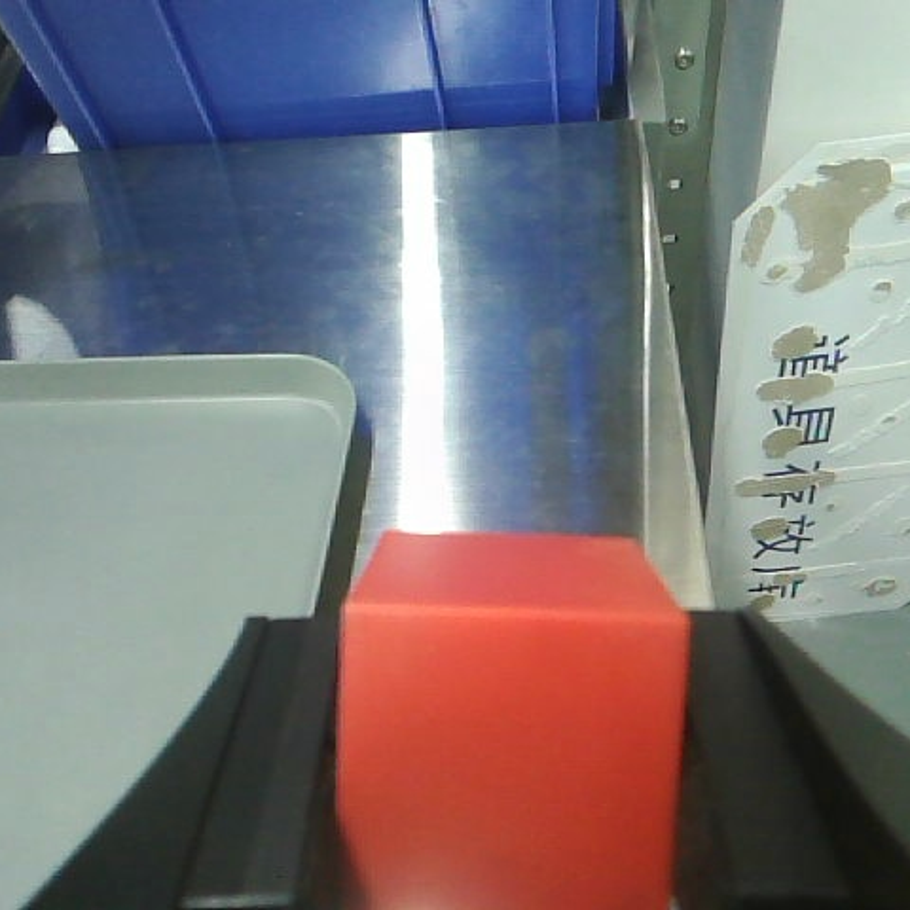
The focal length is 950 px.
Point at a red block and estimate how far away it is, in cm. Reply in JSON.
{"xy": [512, 721], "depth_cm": 8.7}
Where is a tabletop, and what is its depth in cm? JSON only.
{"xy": [465, 283], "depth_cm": 43.6}
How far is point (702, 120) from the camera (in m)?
0.681
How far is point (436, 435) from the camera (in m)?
0.372
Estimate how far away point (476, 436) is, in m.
0.370
